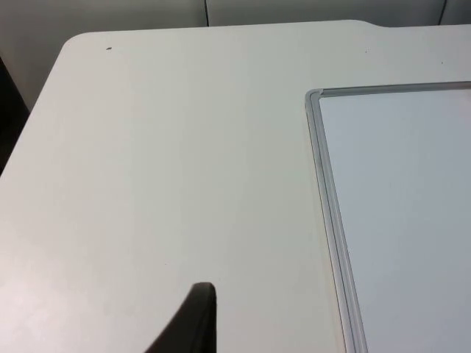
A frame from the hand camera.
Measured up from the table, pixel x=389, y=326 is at 0.000m.
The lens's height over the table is 0.383m.
